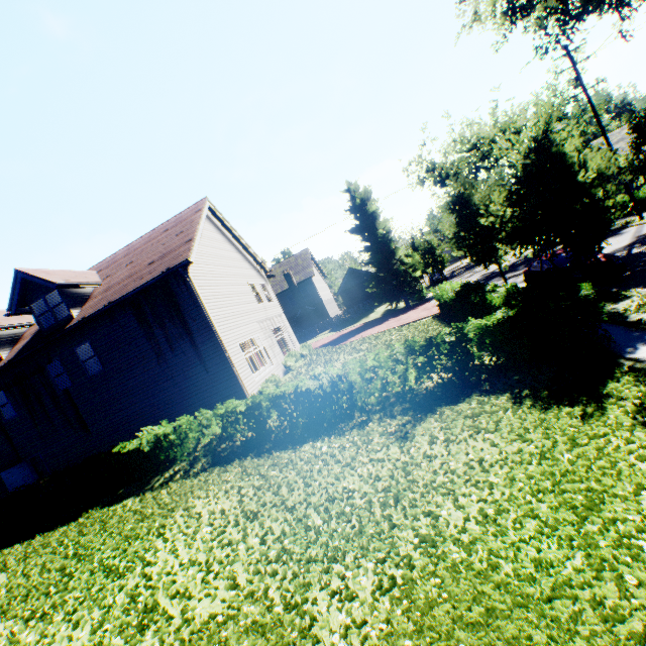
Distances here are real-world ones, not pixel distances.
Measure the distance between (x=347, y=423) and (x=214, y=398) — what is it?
7.98 meters

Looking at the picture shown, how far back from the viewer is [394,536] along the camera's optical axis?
4605mm

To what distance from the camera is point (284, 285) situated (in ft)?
140

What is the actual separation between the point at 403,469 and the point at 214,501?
14.9 feet

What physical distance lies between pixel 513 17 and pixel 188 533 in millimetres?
34404

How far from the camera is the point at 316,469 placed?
23.8 feet

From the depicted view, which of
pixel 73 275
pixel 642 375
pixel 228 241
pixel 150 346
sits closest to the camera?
pixel 642 375

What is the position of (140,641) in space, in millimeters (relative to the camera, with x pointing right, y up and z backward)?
(-2455, -4290, -4352)

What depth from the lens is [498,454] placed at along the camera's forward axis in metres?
5.55

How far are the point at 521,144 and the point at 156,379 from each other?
55.1 ft

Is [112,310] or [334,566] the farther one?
[112,310]

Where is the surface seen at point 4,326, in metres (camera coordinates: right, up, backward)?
(-16.41, -0.18, -16.64)

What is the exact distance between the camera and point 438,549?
418cm

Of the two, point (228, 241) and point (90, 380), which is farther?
point (228, 241)

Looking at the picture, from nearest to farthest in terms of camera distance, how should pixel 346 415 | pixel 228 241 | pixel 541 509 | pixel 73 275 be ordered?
pixel 541 509 → pixel 346 415 → pixel 73 275 → pixel 228 241

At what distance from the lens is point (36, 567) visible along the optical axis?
7.33 meters

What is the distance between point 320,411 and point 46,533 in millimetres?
8968

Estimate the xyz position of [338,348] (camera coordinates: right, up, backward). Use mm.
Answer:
(1069, -1758, -22062)

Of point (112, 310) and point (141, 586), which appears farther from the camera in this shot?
point (112, 310)

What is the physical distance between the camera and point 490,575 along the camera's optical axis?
3.57m

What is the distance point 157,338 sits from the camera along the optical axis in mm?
14805

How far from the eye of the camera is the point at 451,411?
25.1 feet

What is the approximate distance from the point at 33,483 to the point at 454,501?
50.8ft
